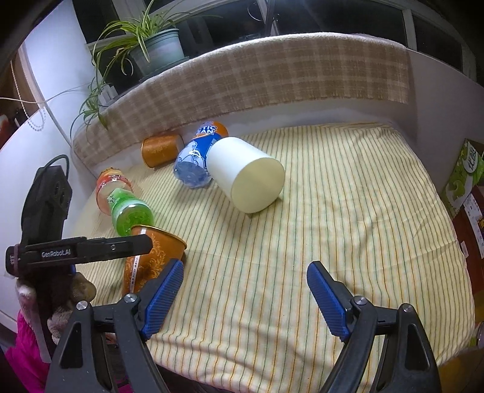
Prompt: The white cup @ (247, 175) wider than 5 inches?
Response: no

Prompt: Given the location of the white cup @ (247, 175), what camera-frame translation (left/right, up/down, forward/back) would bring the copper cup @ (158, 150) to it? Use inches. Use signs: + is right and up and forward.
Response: [7.3, -3.5, -6.4]

